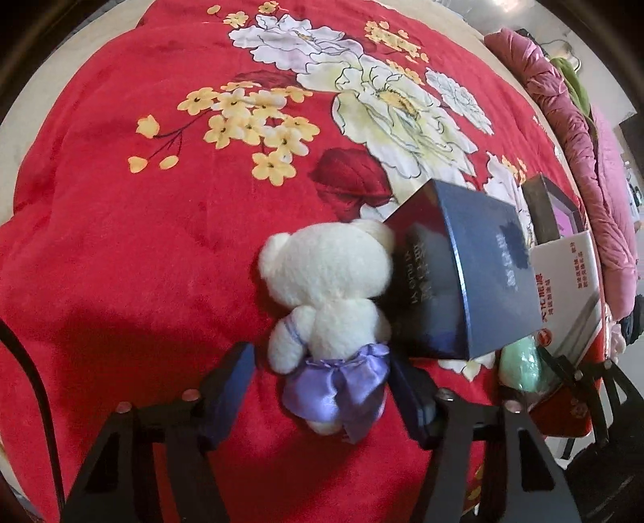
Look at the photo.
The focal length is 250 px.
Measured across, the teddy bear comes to 5.0 cm.
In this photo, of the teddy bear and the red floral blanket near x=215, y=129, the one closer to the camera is the teddy bear.
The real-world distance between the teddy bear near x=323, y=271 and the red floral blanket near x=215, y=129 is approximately 10.9 cm.
